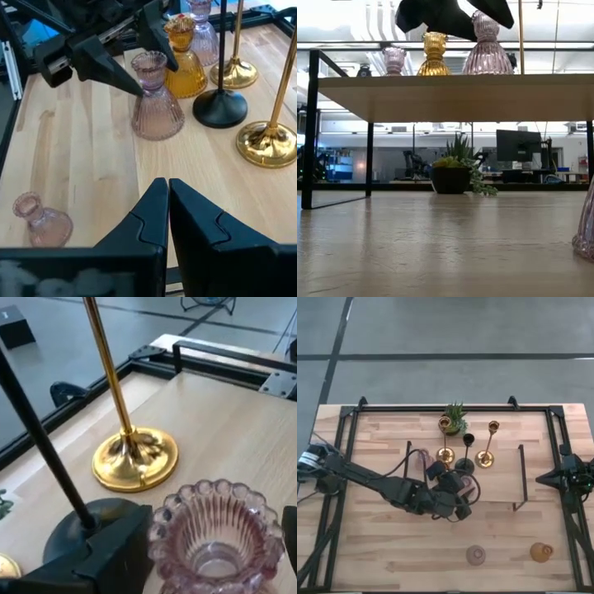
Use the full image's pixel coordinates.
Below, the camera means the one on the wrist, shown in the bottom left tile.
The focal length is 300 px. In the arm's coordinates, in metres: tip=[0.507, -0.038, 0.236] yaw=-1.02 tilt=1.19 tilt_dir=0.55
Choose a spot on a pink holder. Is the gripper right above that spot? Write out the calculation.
Pink holder: at (215, 546)
Going straight down, the gripper lands at: (219, 517)
Gap right in the picture: about -0.002 m
Gap up in the picture: about -0.008 m
Picture right, in the arm's axes = (cos(yaw), sin(yaw)) = (cos(-1.02), sin(-1.02)) = (0.523, -0.852)
Picture up, in the arm's axes = (-sin(yaw), cos(yaw)) = (0.852, 0.523)
Move = gap right * picture right + gap up * picture up = -0.002 * (0.523, -0.852) + (-0.008) * (0.852, 0.523) = (-0.008, -0.002) m
Goal = tip + move = (0.507, -0.038) + (-0.008, -0.002) = (0.499, -0.040) m
Distance to move = sqrt((-0.008)^2 + (-0.002)^2) = 0.008 m
Lined up (within 0.02 m)? 0.008 < 0.02, so yes
